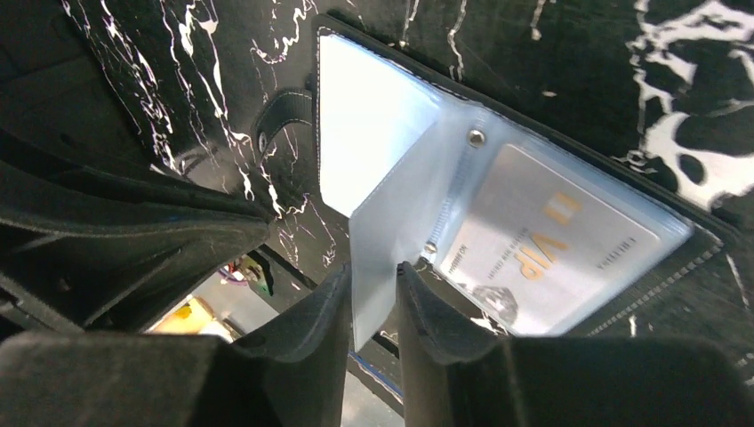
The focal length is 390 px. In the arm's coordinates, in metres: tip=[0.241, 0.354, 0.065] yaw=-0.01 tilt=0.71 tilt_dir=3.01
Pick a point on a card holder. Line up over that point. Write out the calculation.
Card holder: at (464, 189)
Where the gripper would land: (419, 222)
Error right in the picture ≈ 0.014 m
Error up in the picture ≈ 0.021 m
Picture right, in the arm's axes = (cos(yaw), sin(yaw)) = (cos(-0.01), sin(-0.01)) = (1.000, -0.010)
Picture up, in the arm's axes = (-sin(yaw), cos(yaw)) = (0.010, 1.000)
Move = error right · picture right + error up · picture up = 0.014 · (1.000, -0.010) + 0.021 · (0.010, 1.000) = (0.014, 0.021) m
Goal = tip + move = (0.241, 0.354) + (0.014, 0.021) = (0.255, 0.375) m
Distance to move = √(0.014² + 0.021²) = 0.025 m
Lined up already (within 0.02 m)? 0.025 ≥ 0.02, so no
